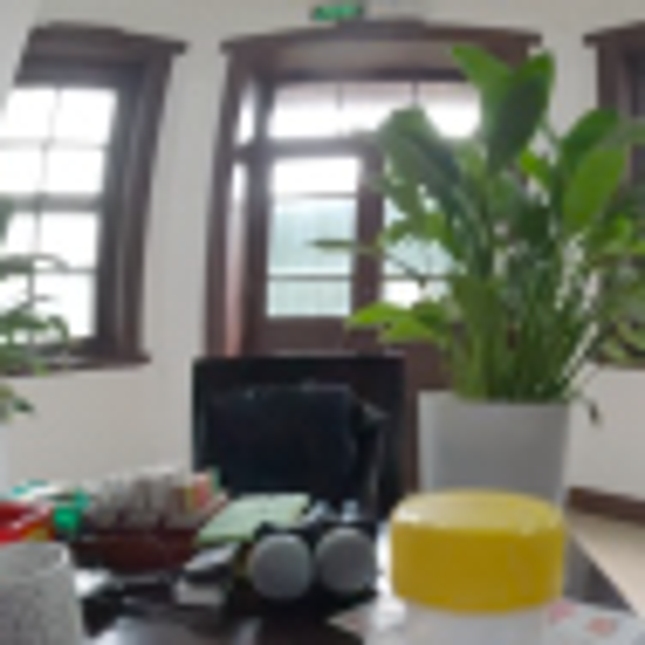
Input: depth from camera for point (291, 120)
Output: Approx. 387 centimeters.
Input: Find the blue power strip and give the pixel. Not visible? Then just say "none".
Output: none
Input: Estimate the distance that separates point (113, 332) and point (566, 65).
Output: Approx. 311 centimeters.
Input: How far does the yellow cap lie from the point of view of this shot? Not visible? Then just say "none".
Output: Approx. 10 centimeters.
